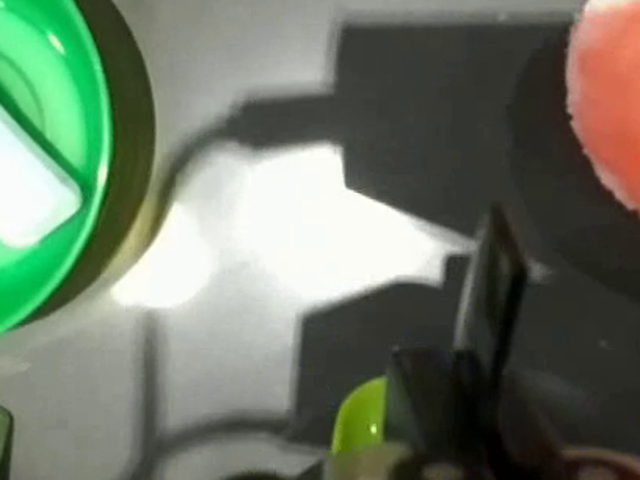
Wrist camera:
- depth from camera for the spot at pixel (400, 209)
A rough figure will do.
- Around 0.33 metres.
- depth from camera for the spot at pixel (60, 306)
A rough figure will do.
- Around 0.35 metres.
- depth from camera for the spot at pixel (623, 13)
A rough figure will do.
- Around 0.28 metres.
- depth from camera for the spot at pixel (49, 25)
A rough figure will do.
- Around 0.33 metres.
- depth from camera for the spot at pixel (91, 107)
A rough figure will do.
- Around 0.32 metres.
